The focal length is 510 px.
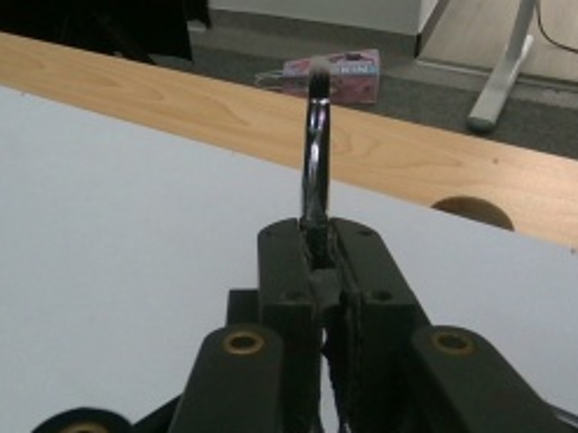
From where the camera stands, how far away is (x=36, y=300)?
256 millimetres

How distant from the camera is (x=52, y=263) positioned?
27.4 centimetres

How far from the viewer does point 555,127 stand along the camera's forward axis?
4.520 feet

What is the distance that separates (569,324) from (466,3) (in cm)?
191.7

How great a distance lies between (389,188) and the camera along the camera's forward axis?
1.088ft

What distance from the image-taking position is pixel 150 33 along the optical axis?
56.71 inches

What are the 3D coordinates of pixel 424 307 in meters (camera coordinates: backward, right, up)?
(-0.243, 0.064, -0.044)

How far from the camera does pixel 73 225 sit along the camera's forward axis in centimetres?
29.3

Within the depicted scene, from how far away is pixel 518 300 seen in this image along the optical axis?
24.3 cm

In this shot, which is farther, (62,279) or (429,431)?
(62,279)

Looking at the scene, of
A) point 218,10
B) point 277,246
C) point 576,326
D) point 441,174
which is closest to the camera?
point 277,246

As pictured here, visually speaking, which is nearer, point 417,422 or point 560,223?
point 417,422

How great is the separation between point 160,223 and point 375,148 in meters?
0.159

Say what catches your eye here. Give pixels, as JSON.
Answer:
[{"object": "shiny handle", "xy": [314, 153]}]

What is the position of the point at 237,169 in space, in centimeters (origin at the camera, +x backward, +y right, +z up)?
(-31.9, -3.3, 2.9)

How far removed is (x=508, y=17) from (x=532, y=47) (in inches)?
8.65

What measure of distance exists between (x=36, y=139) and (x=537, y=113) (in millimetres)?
1383

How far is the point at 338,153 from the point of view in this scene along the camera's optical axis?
1.174 ft
